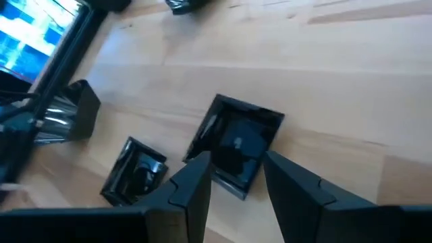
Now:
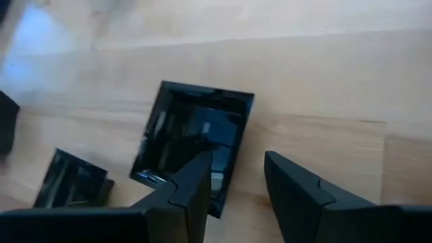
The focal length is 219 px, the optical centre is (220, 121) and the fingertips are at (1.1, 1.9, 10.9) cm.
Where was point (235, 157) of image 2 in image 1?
[262, 158]
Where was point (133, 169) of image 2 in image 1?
[186, 159]
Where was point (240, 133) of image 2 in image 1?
[270, 141]
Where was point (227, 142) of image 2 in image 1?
[259, 147]
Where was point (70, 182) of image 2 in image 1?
[135, 164]
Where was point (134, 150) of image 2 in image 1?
[187, 145]
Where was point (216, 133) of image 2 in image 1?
[252, 139]
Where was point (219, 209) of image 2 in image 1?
[243, 195]
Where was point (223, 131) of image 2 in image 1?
[257, 138]
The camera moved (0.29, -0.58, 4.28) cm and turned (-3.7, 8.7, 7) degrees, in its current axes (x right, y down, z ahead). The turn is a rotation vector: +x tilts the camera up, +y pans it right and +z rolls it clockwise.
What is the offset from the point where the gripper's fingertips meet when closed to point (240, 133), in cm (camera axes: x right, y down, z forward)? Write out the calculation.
Same point in image 1: (270, 141)
Lens distortion: small
Without the rotation = (270, 141) rotated by (3.7, -8.7, -7) degrees = (237, 122)
Shift in y = 122 - 133 = -11 px
Pixels from centre = 122 - 121 = 1 px
Depth = (focal length × move down - pixels from centre × move ahead) / shift = (219 × (-0.58) - 1 × 4.28) / (-11) = (-127.02 - 4.28) / (-11) = -131.3 / (-11) = 11.9 cm
Right of the camera = (x - centre x) × depth / focal length = (240 - 220) × 11.9 / 219 = 1.1 cm
Down from the camera = (y - centre y) × depth / focal length = (133 - 121) × 11.9 / 219 = 0.7 cm
Offset = (right, down, depth) - fingertips = (1.1, 0.7, 11.9) - (1.1, 1.9, 10.9) = (0.0, -1.2, 1.0) cm
Between the fingers? maybe
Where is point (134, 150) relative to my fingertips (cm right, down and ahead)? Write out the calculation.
Same point in image 1: (187, 145)
Lens distortion: small
Without the rotation = (187, 145) rotated by (3.7, -8.7, -7) degrees = (155, 137)
Shift in x = 155 - 134 = 21 px
Pixels from centre = 155 - 220 = -65 px
Depth = (focal length × move right - pixels from centre × move ahead) / shift = (219 × 0.29 - (-65) × 4.28) / 21 = (63.51 - (-278.2)) / 21 = 341.71 / 21 = 16.3 cm
Right of the camera = (x - centre x) × depth / focal length = (134 - 220) × 16.3 / 219 = -6.4 cm
Down from the camera = (y - centre y) × depth / focal length = (150 - 121) × 16.3 / 219 = 2.2 cm
Offset = (right, down, depth) - fingertips = (-6.4, 2.2, 16.3) - (1.1, 1.9, 10.9) = (-7.5, 0.3, 5.4) cm
Between the fingers? no
